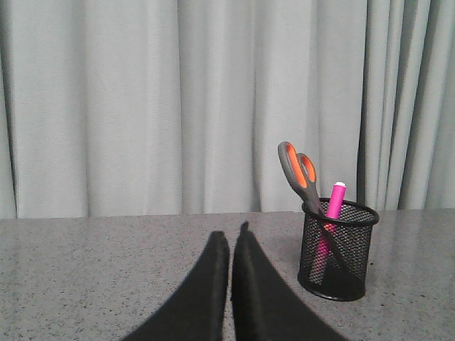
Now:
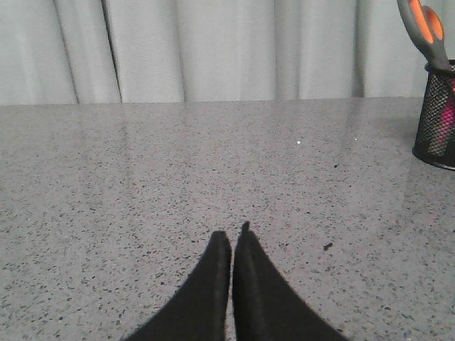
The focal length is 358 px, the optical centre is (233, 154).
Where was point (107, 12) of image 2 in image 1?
[11, 130]
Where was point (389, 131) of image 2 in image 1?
[279, 253]
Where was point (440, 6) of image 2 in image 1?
[316, 139]
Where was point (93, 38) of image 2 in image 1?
out of view
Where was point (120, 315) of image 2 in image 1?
out of view
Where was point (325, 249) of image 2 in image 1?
out of view
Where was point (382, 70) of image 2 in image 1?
[275, 188]
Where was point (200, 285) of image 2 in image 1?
on the gripper
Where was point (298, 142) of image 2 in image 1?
hidden
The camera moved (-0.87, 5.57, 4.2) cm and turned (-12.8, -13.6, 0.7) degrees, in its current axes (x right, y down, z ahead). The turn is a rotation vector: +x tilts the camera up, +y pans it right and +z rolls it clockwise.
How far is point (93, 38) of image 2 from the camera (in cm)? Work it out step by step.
Match in image 1: out of view, so can't triangulate
Estimated depth ≈ 57.8 cm
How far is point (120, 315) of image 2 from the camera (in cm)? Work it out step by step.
Match in image 1: out of view, so can't triangulate
Estimated depth ≈ 20.4 cm
